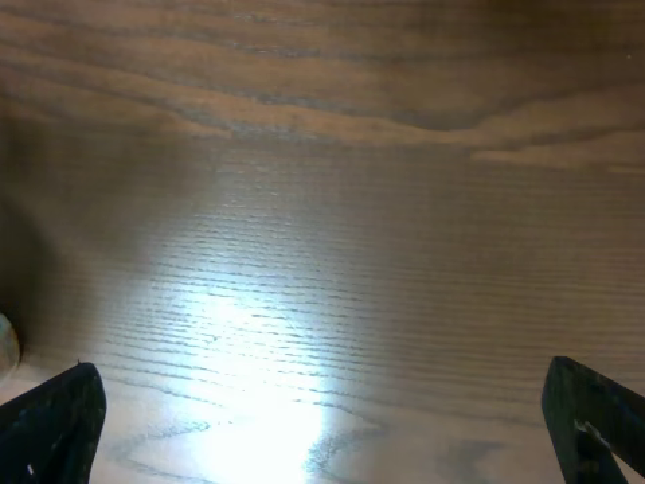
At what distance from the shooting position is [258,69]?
0.801 feet

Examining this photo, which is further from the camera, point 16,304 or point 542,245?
point 16,304

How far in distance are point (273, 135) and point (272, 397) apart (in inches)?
6.61

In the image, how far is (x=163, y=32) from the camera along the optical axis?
0.24m

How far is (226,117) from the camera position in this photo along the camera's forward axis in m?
0.25

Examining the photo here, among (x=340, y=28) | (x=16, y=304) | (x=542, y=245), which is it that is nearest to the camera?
(x=340, y=28)

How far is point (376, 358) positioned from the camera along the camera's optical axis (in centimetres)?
27.8

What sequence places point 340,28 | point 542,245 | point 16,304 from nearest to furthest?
point 340,28 → point 542,245 → point 16,304

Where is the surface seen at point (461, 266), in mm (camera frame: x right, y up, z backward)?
(83, -15, -263)

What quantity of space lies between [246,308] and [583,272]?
20.5cm

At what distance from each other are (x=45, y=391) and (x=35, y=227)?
0.23 metres

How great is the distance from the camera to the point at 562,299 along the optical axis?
0.27 m

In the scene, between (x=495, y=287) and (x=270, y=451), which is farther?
(x=270, y=451)

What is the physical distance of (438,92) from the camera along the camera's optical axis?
24.3 centimetres

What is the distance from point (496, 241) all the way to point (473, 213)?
0.02 m

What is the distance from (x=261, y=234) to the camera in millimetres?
264

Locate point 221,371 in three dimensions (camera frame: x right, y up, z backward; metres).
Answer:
(-0.067, -0.085, -0.285)

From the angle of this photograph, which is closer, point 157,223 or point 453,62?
point 453,62

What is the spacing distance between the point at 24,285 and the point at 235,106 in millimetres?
181

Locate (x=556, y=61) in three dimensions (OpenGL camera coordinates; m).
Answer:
(0.128, 0.099, -0.237)

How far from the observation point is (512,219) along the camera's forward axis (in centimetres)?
25.6

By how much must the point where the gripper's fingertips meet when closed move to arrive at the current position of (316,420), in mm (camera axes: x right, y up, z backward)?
(-2, -84, -194)

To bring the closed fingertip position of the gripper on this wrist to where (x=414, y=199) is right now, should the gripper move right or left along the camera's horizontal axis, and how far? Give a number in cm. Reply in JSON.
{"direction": "right", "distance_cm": 5.5}

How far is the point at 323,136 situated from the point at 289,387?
0.529 ft

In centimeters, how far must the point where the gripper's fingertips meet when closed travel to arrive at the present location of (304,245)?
17.3

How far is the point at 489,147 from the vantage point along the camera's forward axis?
24.8cm

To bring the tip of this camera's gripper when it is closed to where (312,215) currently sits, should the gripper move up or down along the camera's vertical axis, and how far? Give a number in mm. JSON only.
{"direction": "up", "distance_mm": 50}
